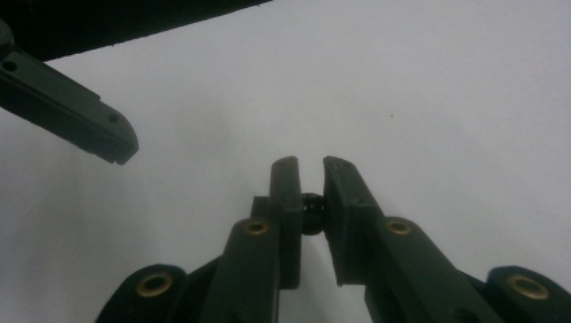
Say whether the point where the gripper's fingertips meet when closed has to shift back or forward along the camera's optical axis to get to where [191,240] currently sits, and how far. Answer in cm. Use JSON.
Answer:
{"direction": "forward", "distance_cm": 2.3}

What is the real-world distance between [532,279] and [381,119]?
12.7cm

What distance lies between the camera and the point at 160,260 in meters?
0.131

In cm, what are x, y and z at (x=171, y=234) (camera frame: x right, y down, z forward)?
(-5.3, 3.4, 13.8)

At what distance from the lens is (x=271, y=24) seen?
0.771 ft

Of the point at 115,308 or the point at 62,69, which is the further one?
the point at 62,69

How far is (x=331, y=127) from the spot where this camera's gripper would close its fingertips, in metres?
0.068

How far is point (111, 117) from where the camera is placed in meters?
0.097

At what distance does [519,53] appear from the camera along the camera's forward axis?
199 millimetres

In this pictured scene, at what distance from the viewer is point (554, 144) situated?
156 mm

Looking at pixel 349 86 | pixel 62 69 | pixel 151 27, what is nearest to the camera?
pixel 349 86

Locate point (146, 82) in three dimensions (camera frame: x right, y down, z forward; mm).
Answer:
(-96, -55, 202)

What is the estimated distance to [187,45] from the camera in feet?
0.738

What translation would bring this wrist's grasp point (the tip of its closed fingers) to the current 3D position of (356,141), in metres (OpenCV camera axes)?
(0.031, -0.020, 0.052)

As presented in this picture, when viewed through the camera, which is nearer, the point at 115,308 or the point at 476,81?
the point at 115,308

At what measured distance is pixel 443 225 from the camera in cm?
13.4

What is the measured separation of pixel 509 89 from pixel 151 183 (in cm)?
22.0

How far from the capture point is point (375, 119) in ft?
0.568

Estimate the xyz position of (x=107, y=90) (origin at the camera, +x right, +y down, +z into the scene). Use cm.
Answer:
(-12.3, -5.0, 20.1)

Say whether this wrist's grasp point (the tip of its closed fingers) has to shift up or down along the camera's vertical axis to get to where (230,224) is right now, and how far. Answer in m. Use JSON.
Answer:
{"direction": "down", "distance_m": 0.021}

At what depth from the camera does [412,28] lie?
0.222 m

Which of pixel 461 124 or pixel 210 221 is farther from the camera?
pixel 461 124

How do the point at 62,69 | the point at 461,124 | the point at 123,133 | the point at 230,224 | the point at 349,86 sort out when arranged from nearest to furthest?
the point at 123,133, the point at 230,224, the point at 461,124, the point at 349,86, the point at 62,69

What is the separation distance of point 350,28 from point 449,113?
103mm

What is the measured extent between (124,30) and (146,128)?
0.142 meters

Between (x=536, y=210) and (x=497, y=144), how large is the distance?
39mm

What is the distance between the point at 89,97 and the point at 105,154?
2.0 centimetres
